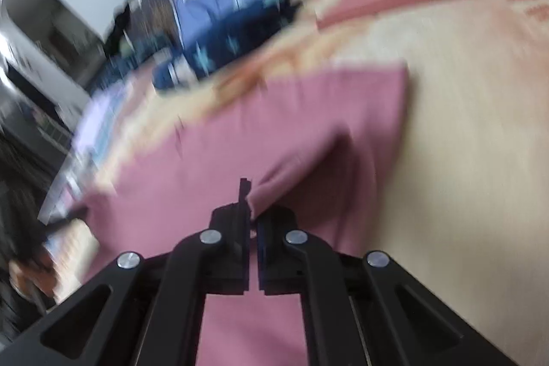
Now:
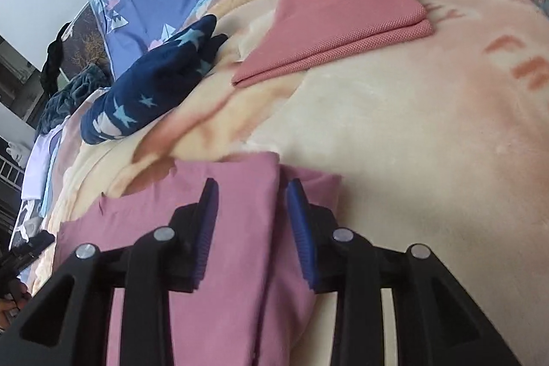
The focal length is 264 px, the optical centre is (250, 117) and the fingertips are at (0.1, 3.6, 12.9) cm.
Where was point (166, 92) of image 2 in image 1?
[251, 38]
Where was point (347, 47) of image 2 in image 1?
out of view
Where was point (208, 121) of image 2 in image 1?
[294, 52]
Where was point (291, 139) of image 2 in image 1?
[368, 55]
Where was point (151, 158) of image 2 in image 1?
[237, 88]
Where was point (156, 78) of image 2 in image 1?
[243, 26]
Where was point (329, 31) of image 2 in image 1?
out of view
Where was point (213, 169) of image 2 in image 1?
[303, 84]
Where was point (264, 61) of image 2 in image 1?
[343, 9]
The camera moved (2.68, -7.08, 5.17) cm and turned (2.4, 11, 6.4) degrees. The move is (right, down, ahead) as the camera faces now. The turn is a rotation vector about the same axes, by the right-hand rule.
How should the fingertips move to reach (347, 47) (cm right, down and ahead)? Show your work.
In image 1: out of view, so can't triangulate
Depth by eye ≈ 19.5 cm
Right of the camera ≈ 7.7 cm
Down from the camera ≈ -5.6 cm
Offset = (right, down, depth) - fingertips = (7.7, -5.6, 19.5) - (0.1, 3.6, 12.9) = (7.6, -9.2, 6.6) cm
Between the fingers? no
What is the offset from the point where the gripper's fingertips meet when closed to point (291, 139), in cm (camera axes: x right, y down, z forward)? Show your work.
In image 1: (368, 55)
Lens distortion: too large to triangulate
Depth by eye ≈ 18.1 cm
Right of the camera = (x - centre x) × depth / focal length = (291 - 250) × 18.1 / 264 = 2.8 cm
Down from the camera = (y - centre y) × depth / focal length = (139 - 117) × 18.1 / 264 = 1.5 cm
Offset = (right, down, depth) - fingertips = (2.8, 1.5, 18.1) - (0.1, 3.6, 12.9) = (2.7, -2.1, 5.2) cm
Between the fingers? no
